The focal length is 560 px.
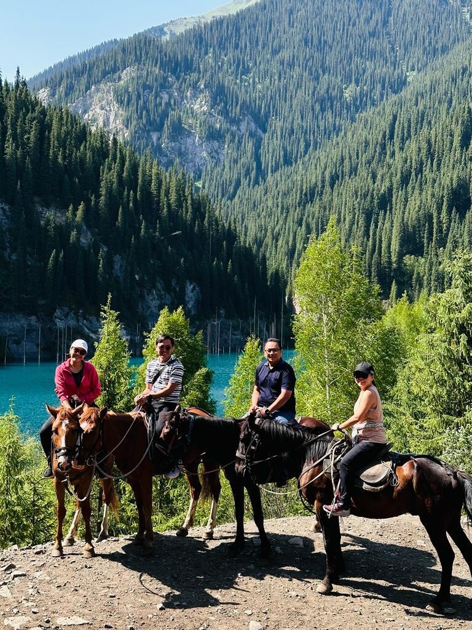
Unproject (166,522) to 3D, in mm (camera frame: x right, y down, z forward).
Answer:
(-3073, 9218, 25047)

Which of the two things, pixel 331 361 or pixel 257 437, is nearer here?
pixel 257 437

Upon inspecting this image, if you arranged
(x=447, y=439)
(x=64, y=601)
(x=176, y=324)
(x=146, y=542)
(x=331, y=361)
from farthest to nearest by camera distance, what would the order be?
(x=176, y=324) → (x=331, y=361) → (x=447, y=439) → (x=146, y=542) → (x=64, y=601)

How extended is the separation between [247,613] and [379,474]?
2863 millimetres

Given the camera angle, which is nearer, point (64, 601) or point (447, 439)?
point (64, 601)

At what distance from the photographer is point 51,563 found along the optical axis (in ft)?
31.8

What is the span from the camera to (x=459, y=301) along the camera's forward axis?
74.3 feet

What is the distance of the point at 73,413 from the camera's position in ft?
31.9

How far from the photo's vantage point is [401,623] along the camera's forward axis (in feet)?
26.6

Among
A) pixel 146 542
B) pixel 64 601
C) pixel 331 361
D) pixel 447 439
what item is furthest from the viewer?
pixel 331 361

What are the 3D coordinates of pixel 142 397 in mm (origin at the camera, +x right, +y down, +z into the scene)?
(-1790, 1567, 10766)

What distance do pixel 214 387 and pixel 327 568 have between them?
6006 cm

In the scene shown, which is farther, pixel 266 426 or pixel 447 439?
pixel 447 439

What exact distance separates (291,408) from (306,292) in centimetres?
1664

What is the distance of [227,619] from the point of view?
8180mm

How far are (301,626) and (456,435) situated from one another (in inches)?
532

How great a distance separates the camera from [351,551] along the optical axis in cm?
1080

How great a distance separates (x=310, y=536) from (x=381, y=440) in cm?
341

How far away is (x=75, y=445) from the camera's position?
9.51 meters

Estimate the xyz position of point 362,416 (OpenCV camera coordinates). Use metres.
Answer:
(2.02, 1.61, 8.99)

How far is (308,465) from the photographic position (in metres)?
9.67

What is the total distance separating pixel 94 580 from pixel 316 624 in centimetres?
359

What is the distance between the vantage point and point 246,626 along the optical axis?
800 centimetres
